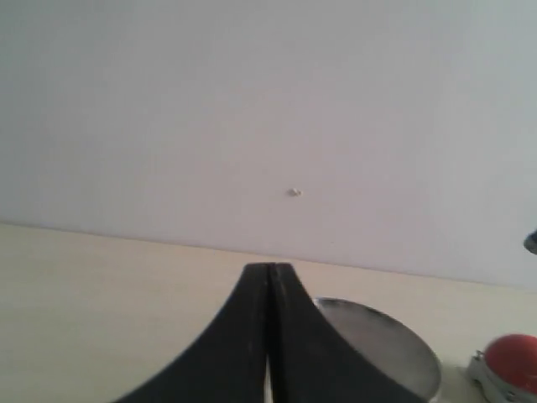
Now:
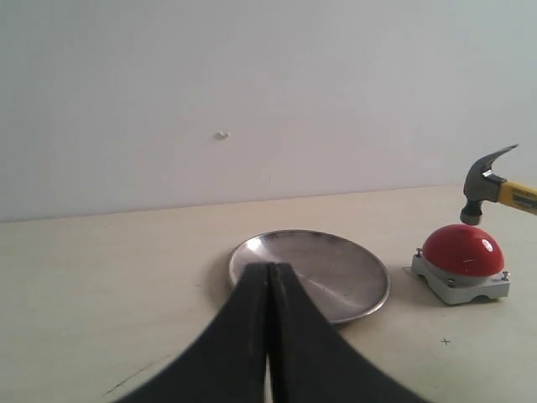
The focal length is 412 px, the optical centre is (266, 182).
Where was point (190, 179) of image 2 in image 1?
[256, 228]
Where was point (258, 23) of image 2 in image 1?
[349, 97]
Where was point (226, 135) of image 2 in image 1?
[298, 192]
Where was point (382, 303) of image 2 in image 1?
[432, 400]
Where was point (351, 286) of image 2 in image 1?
[402, 375]
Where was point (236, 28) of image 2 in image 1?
[328, 100]
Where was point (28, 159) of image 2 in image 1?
[121, 183]
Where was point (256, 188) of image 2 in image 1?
[316, 250]
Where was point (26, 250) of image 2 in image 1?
[100, 264]
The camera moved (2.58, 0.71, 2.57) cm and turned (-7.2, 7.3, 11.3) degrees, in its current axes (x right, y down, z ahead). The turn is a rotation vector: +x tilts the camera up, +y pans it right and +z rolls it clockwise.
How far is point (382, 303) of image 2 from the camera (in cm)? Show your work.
Same point in image 1: (432, 400)
Lens distortion: small
With the camera's turn undone = (432, 400) rotated by (7.2, -7.3, -11.3) degrees = (398, 302)
Parallax in x = 398 - 382 = 16 px
Pixels from centre = 398 - 266 = 132 px
Depth = (focal length × move right - pixels from centre × move ahead) / parallax = (412 × 2.58 - 132 × 2.57) / 16 = (1062.96 - 339.24) / 16 = 723.72 / 16 = 45.2 cm
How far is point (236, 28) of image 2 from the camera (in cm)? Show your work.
Same point in image 1: (328, 100)
Lens distortion: small
With the camera's turn undone = (328, 100) rotated by (7.2, -7.3, -11.3) degrees = (254, 40)
Parallax in x = 254 - 236 = 18 px
Pixels from centre = 254 - 266 = -12 px
Depth = (focal length × move right - pixels from centre × move ahead) / parallax = (412 × 2.58 - (-12) × 2.57) / 18 = (1062.96 - (-30.84)) / 18 = 1093.8 / 18 = 60.8 cm
